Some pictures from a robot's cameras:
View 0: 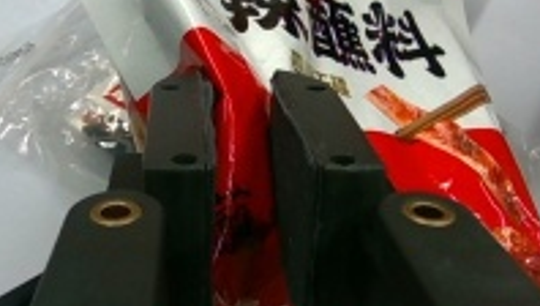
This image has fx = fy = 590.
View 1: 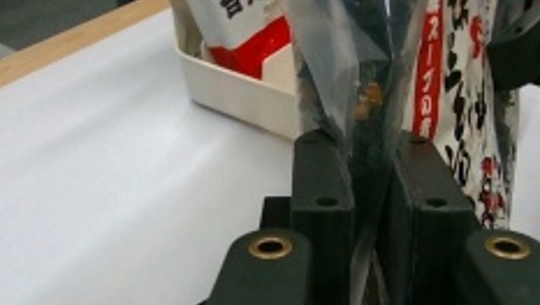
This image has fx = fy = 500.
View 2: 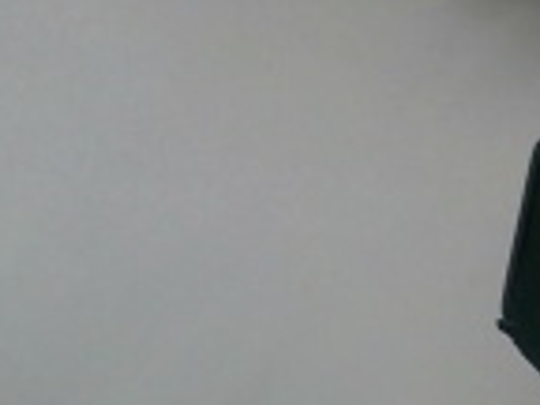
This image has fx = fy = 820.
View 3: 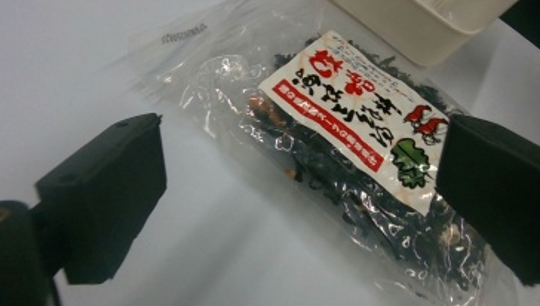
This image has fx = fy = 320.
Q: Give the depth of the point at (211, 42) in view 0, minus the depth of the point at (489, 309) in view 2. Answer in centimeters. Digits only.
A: -15.7
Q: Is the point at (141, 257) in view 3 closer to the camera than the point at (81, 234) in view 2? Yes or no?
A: Yes
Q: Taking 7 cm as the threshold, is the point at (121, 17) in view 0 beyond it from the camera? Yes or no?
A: Yes
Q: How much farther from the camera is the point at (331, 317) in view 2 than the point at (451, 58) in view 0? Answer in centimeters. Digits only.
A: 8.3
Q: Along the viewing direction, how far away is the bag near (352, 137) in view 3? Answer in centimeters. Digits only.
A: 19.2
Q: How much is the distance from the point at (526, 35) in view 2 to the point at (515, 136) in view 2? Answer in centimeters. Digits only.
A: 8.3
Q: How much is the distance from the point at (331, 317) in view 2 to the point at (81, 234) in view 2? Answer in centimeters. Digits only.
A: 8.6
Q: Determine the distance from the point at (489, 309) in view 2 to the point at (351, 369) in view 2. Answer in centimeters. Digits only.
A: 6.0
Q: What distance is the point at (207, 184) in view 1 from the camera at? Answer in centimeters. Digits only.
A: 36.6
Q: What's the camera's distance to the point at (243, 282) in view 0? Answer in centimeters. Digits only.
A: 11.3
